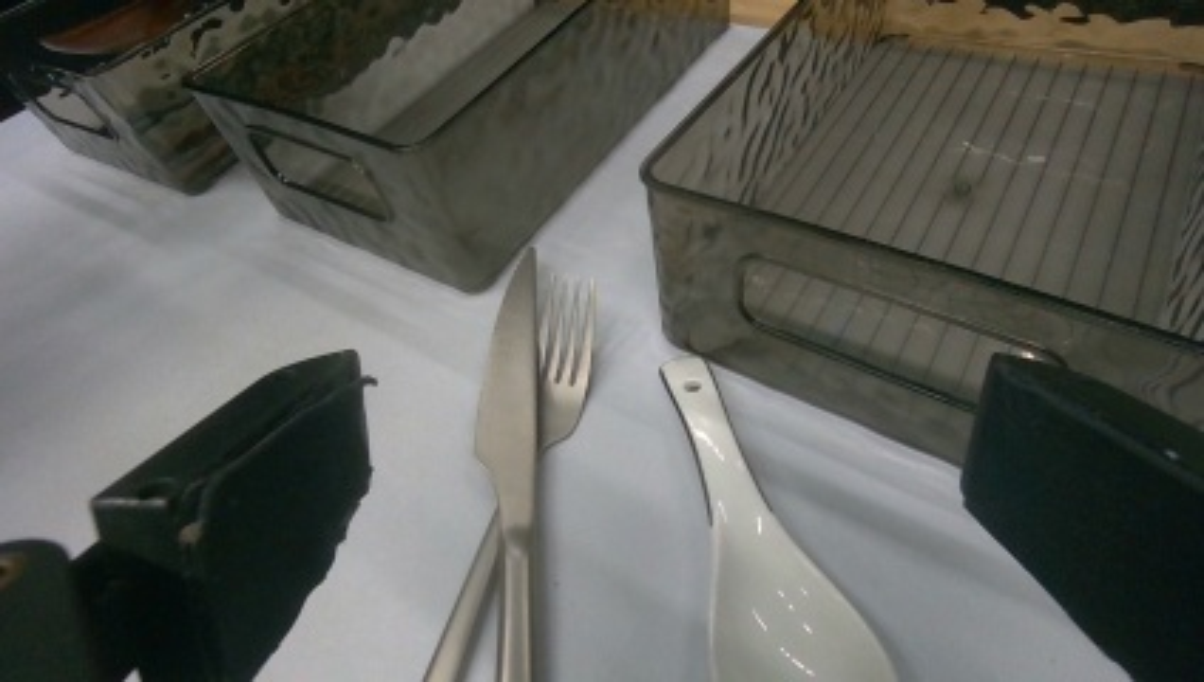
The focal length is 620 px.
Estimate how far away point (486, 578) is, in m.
0.188
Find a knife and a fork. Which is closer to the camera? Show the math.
Knife: pixel (506, 407), depth ≈ 21.7 cm
Fork: pixel (569, 305), depth ≈ 25.8 cm
Depths: 21.7 < 25.8
Answer: knife
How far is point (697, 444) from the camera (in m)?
0.196
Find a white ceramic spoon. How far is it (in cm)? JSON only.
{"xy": [790, 632], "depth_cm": 16.1}
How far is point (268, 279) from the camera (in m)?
0.298
